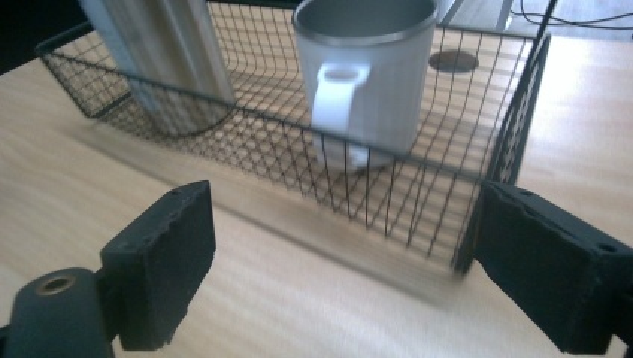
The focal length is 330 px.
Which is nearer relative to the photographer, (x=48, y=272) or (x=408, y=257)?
(x=408, y=257)

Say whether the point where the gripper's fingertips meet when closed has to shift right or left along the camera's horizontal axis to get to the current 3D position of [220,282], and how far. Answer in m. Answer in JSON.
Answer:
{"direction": "left", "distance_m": 0.067}

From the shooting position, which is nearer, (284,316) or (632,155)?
(284,316)

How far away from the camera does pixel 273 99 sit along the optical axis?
0.324 metres

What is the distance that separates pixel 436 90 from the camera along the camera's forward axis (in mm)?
308

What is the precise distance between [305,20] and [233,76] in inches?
7.03

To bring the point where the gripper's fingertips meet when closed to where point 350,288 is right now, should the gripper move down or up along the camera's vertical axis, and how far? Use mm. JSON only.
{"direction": "down", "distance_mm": 57}

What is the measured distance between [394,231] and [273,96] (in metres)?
0.193

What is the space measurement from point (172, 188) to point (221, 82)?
0.355ft

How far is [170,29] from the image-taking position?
9.40 inches

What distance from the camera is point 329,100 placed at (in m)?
0.161

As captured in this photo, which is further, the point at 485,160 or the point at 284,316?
the point at 485,160

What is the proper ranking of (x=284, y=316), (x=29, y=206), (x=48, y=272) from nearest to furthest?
(x=284, y=316), (x=48, y=272), (x=29, y=206)

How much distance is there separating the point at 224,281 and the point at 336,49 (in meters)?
0.149

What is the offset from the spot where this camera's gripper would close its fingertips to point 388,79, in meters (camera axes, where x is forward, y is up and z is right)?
(0.069, 0.062, 0.032)

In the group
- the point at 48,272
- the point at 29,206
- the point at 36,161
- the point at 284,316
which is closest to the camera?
the point at 284,316

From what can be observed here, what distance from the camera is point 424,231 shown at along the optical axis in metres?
0.205

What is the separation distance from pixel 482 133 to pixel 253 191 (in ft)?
0.616

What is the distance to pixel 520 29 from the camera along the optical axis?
5.543 ft

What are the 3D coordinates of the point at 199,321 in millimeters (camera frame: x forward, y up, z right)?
(183, -81, -66)

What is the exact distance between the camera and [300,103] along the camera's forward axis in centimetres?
31.4

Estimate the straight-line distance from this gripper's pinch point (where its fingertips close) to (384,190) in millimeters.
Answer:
125

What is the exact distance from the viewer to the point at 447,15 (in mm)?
1728

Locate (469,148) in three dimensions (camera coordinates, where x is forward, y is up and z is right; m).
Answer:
(0.250, 0.023, 0.119)

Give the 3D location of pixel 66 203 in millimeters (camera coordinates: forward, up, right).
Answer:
(259, -20, -201)

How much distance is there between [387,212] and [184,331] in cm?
14.1

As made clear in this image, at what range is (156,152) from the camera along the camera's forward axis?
0.950ft
